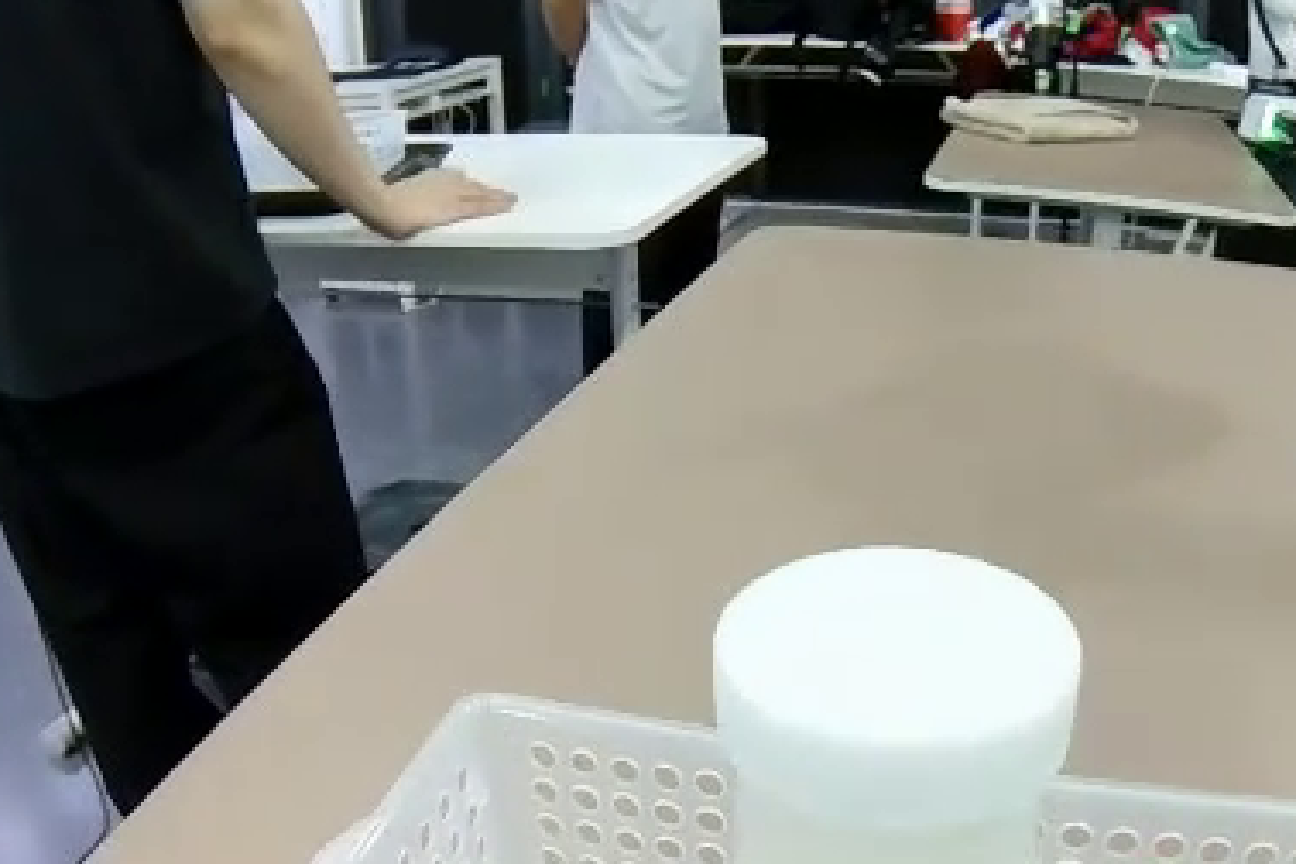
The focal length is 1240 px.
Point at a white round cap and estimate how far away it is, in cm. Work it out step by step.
Location: (896, 684)
Edge pixels: (718, 687), (1078, 687)
Apparent span = 1078 - 718 = 360 px
Physical span ~ 4.7 cm
Distance from the camera = focal length * physical span / apparent span = 1240 * 4.7 / 360 = 16.2 cm
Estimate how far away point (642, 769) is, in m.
0.322
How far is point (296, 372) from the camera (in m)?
1.162
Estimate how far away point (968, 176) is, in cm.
191.9
